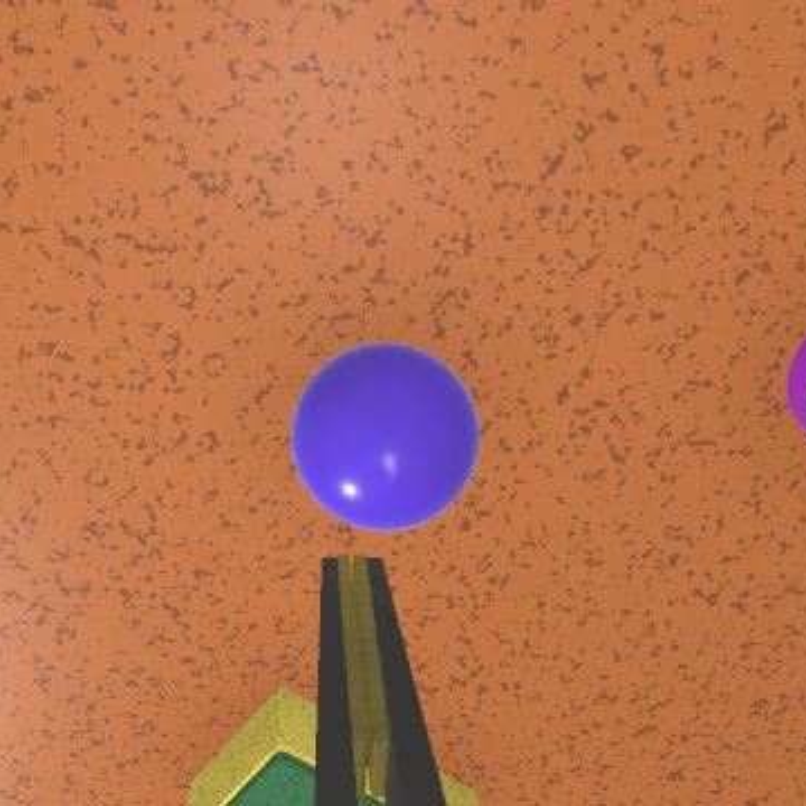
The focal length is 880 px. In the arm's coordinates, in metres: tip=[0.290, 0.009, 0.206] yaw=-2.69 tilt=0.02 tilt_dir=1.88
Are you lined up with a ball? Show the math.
Ball: at (386, 437)
Spot straight below the gripper: (324, 291)
Gap right in the picture ≈ 0.016 m
Gap up in the picture ≈ -0.024 m
Picture right, in the arm's axes = (cos(yaw), sin(yaw)) = (cos(-2.69), sin(-2.69)) = (-0.900, -0.436)
Picture up, in the arm's axes = (-sin(yaw), cos(yaw)) = (0.436, -0.900)
Move = gap right * picture right + gap up * picture up = 0.016 * (-0.900, -0.436) + (-0.024) * (0.436, -0.900) = (-0.025, 0.015) m
Goal = tip + move = (0.290, 0.009) + (-0.025, 0.015) = (0.265, 0.024) m
Distance to move = sqrt((-0.025)^2 + 0.015^2) = 0.029 m
Lined up (within 0.02 m)? 0.029 >= 0.02, so no
